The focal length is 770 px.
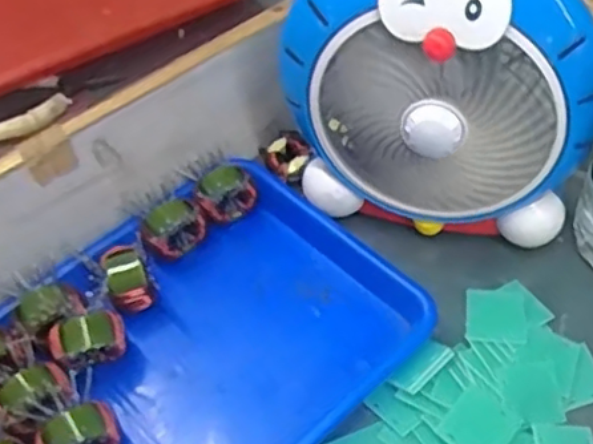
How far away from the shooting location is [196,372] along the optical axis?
1.920 feet

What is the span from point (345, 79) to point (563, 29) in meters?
0.16

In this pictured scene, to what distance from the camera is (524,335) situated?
568mm

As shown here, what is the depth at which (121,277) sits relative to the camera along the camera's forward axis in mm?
605

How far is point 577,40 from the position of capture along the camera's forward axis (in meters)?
0.49

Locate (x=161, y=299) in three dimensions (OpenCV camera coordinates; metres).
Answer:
(-0.101, 0.061, 0.622)

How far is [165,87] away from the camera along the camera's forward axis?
1.997 feet

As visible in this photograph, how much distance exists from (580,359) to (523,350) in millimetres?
46

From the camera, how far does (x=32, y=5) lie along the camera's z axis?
3.099 feet

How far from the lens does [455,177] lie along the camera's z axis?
1.973 feet

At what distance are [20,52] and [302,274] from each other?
528 millimetres

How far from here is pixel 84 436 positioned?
0.51m

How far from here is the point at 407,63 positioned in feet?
1.75

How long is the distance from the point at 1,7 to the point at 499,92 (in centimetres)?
58.1

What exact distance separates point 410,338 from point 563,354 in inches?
4.73

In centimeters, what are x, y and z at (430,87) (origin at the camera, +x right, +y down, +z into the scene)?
(9.7, -9.7, 54.6)

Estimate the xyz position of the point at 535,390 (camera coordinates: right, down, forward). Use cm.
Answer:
(17.5, 12.4, 53.8)

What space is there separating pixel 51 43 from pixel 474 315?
644 millimetres
